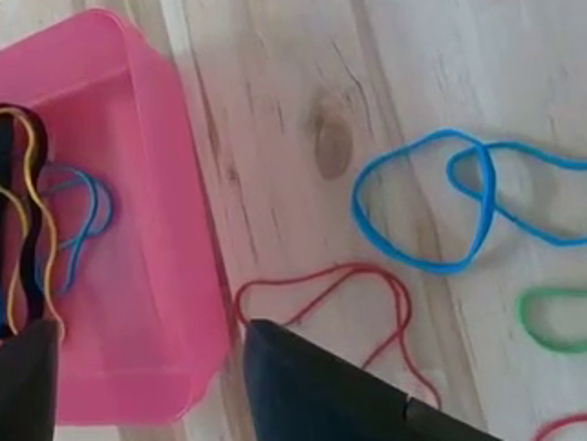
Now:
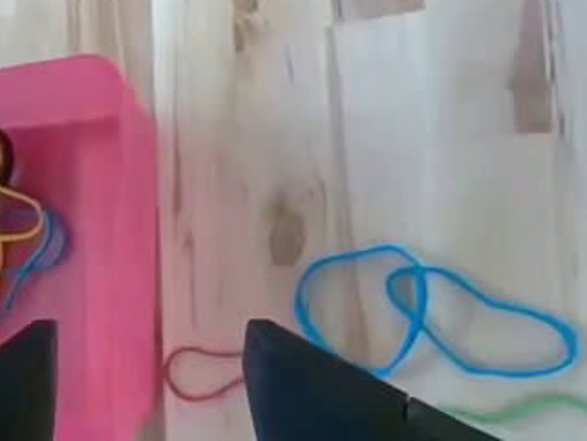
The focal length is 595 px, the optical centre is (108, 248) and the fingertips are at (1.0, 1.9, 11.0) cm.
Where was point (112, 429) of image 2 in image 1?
[187, 377]
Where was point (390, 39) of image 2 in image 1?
out of view
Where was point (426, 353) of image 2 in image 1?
[507, 235]
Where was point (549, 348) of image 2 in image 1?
out of view
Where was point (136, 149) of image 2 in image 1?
[159, 94]
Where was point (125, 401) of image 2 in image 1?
[193, 350]
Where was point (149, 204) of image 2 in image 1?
[184, 148]
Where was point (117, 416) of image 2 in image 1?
[189, 365]
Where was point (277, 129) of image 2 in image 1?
[299, 38]
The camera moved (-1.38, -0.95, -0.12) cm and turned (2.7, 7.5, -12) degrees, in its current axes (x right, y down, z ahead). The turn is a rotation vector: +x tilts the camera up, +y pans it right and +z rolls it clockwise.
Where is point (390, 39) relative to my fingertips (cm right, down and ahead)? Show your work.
In image 1: out of view, so can't triangulate
Estimated depth ~ 27.4 cm
Right of the camera = (x - centre x) * depth / focal length = (390 - 108) * 27.4 / 595 = 13.0 cm
Down from the camera = (y - centre y) * depth / focal length = (39 - 248) * 27.4 / 595 = -9.6 cm
Offset = (right, down, depth) - fingertips = (13.0, -9.6, 27.4) - (1.0, 1.9, 11.0) = (12.0, -11.5, 16.4) cm
If I closed now, would that point be between the fingertips? no
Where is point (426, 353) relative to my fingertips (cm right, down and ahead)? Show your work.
In image 1: (507, 235)
Lens distortion: small
Corrected for the turn = (507, 235) rotated by (-2.7, -7.5, 12) degrees = (396, 332)
Parallax in x = 396 - 426 = -30 px
Pixels from centre = 396 - 108 = 288 px
Depth = (focal length * move right - pixels from centre * move ahead) / parallax = (595 * (-1.38) - 288 * (-0.12)) / (-30) = (-821.1 - (-34.56)) / (-30) = -786.54 / (-30) = 26.2 cm
Right of the camera ~ 14.2 cm
Down from the camera ~ 4.7 cm
Offset = (right, down, depth) - fingertips = (14.2, 4.7, 26.2) - (1.0, 1.9, 11.0) = (13.2, 2.8, 15.2) cm
If I closed now, would that point be between the fingertips? no
